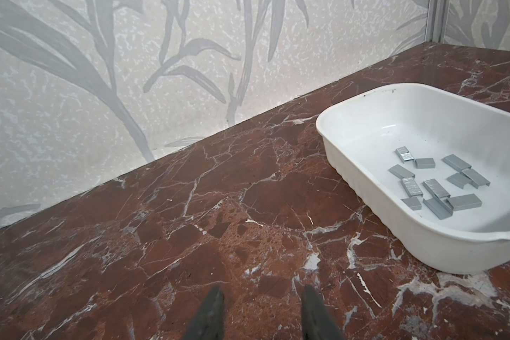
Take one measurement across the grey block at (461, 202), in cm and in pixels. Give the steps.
Physical size ≈ 2.9 cm
Edges: (450, 204), (480, 199)
Apparent size = √((480 − 450)² + (204 − 199)²) = 30 px
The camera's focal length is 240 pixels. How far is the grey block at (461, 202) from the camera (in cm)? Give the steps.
Distance = focal length × physical size / apparent size = 240 × 2.9 / 30 = 23.2 cm
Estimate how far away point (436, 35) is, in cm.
64.9
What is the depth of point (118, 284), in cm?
29.4
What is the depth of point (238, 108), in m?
0.579
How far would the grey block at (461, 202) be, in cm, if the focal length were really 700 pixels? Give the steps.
Distance = focal length × physical size / apparent size = 700 × 2.9 / 30 = 67.7 cm
